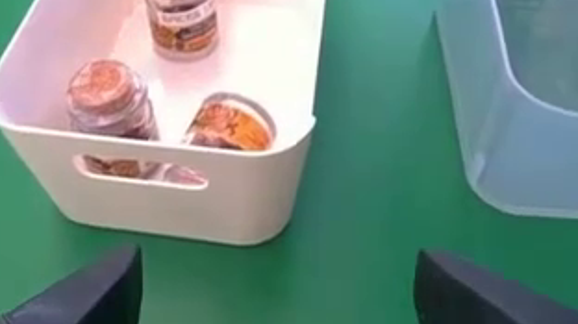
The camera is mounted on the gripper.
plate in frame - no
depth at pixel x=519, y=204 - 0.306 meters
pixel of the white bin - x=169, y=187
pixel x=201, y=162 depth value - 0.228 meters
